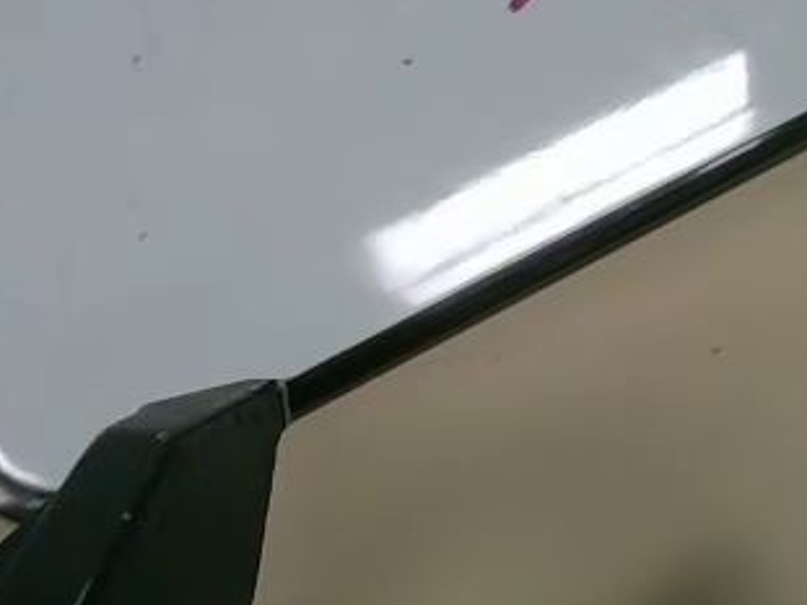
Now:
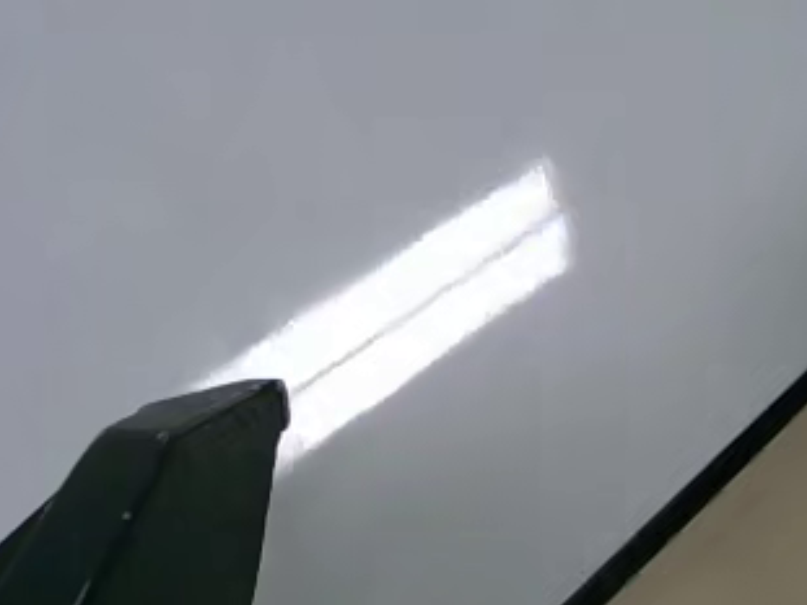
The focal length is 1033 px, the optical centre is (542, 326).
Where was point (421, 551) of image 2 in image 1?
[586, 83]
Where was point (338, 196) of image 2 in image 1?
out of view
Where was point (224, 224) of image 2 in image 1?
out of view
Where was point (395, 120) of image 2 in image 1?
out of view
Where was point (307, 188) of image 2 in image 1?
out of view
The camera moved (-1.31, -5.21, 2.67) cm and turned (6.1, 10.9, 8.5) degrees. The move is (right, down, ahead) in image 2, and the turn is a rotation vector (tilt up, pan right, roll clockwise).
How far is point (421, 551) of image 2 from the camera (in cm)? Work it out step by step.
In image 1: (586, 83)
Lens distortion: small
With the camera's turn undone = (586, 83) rotated by (-6.1, -10.9, -8.5) degrees = (362, 205)
Parallax in y = 205 − 551 = -346 px
Pixels from centre = 205 − 326 = -121 px
Depth = (focal length × move down − pixels from centre × move ahead) ÷ parallax = (1033 × (-5.21) − (-121) × 2.67) ÷ (-346) = (-5381.93 − (-323.07)) ÷ (-346) = -5058.86 ÷ (-346) = 14.6 cm
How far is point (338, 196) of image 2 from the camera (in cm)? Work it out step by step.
In image 1: out of view, so can't triangulate
Estimated depth ≈ 16.1 cm
